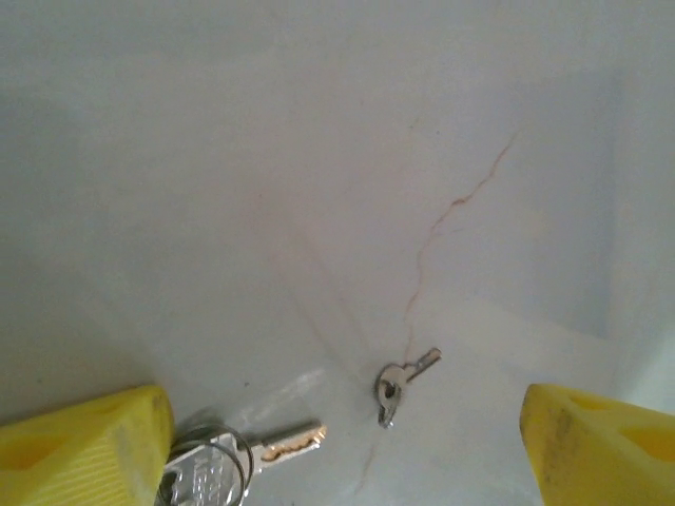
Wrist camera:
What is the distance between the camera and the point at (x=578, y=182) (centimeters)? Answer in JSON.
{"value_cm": 21.6}

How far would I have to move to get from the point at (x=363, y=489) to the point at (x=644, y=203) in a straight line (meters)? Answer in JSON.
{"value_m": 0.286}

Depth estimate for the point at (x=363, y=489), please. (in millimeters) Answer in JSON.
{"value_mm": 146}

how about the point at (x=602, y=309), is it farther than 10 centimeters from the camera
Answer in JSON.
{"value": true}

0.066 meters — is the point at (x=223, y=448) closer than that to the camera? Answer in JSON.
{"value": false}

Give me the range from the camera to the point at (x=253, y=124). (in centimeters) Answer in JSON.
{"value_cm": 9.5}

